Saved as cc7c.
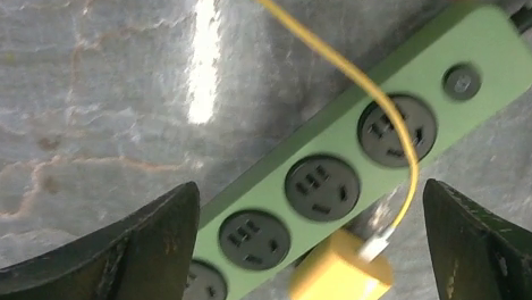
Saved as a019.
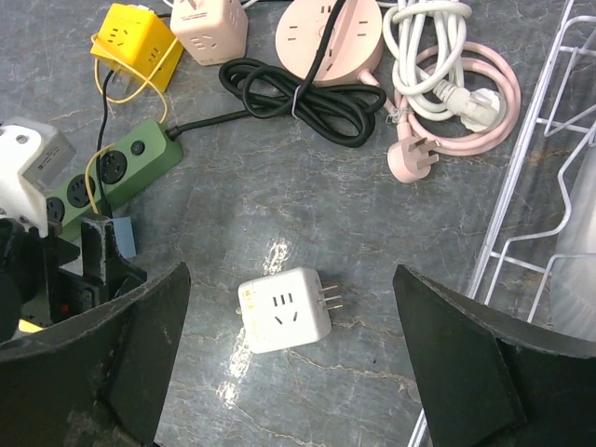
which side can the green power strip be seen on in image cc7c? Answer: Right
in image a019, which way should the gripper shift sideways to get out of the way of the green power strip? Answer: Right
